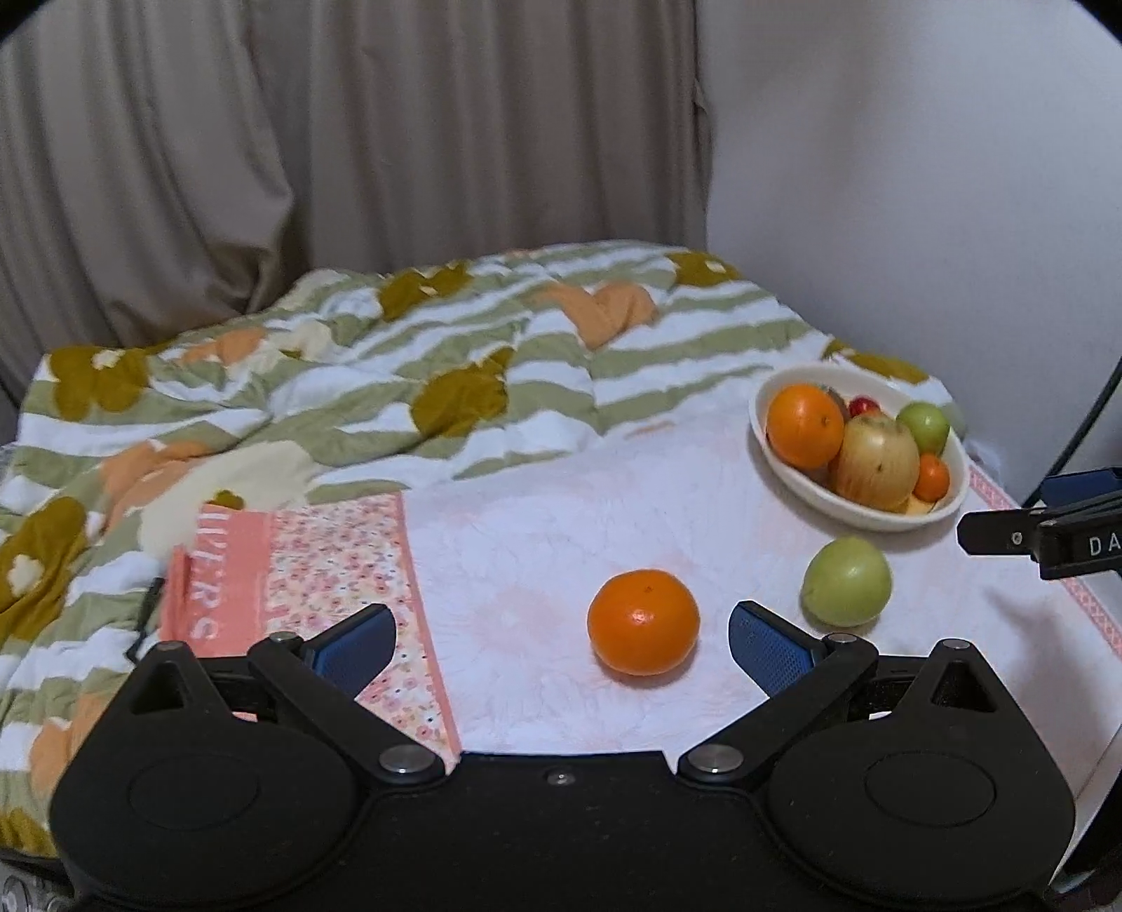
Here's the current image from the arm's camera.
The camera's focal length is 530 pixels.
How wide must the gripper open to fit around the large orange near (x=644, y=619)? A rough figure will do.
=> about 59 millimeters
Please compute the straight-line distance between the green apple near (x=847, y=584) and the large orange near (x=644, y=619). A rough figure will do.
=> about 122 millimeters
